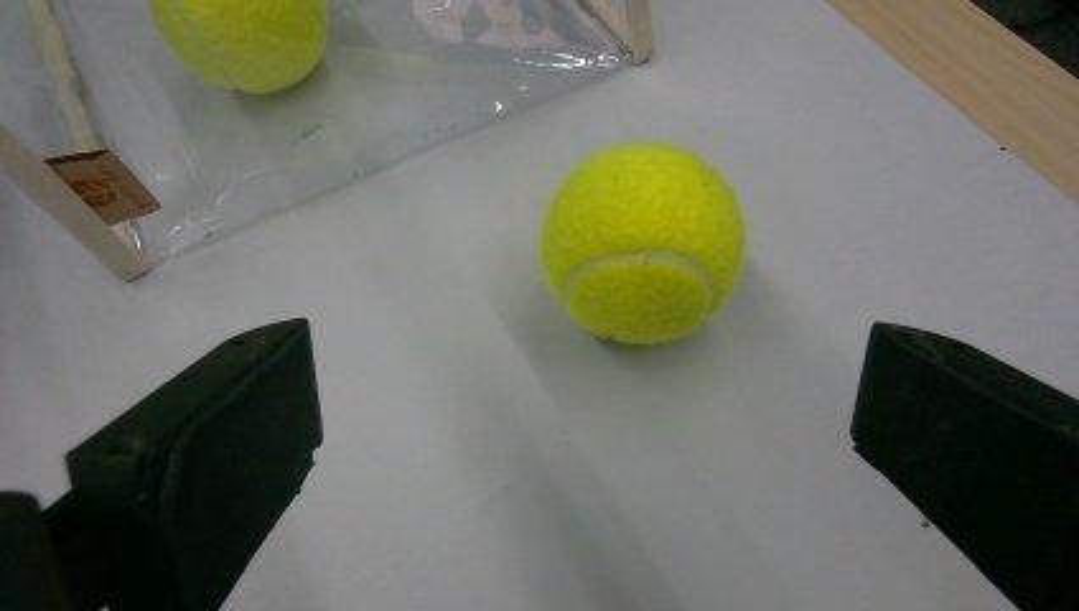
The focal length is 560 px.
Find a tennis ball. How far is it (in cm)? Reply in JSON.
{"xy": [642, 248], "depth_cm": 15.6}
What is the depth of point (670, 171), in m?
0.162
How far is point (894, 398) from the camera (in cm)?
8.1
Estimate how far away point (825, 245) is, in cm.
22.5
